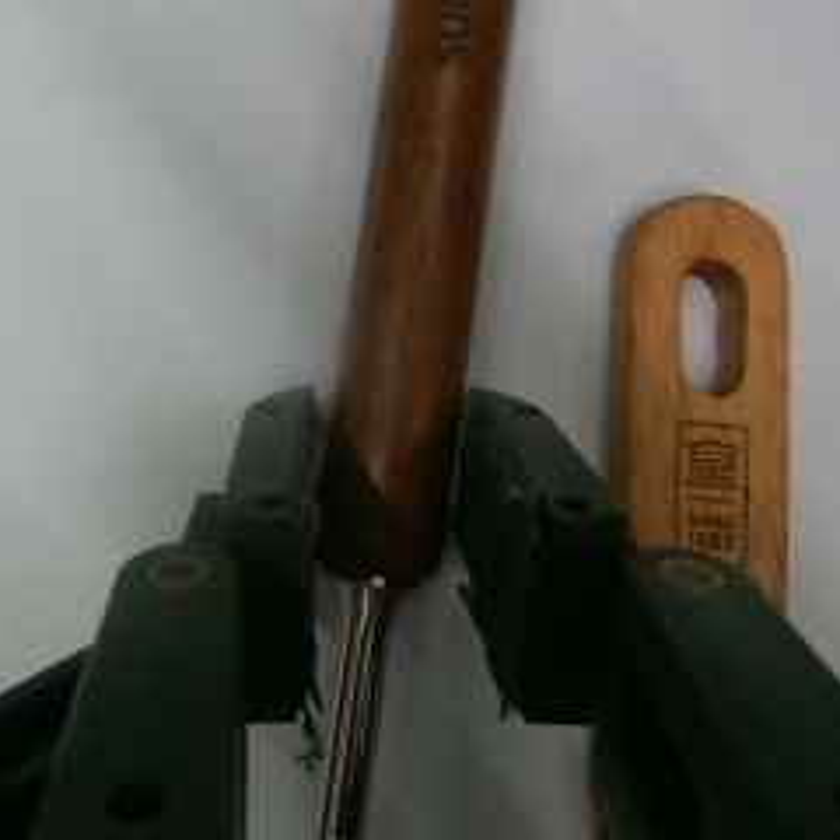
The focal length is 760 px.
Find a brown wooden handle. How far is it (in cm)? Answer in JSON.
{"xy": [400, 390], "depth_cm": 8.9}
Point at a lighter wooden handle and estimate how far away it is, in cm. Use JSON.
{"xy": [698, 446], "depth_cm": 10.8}
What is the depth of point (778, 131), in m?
0.122
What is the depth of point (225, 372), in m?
0.112
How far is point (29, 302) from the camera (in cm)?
11.1
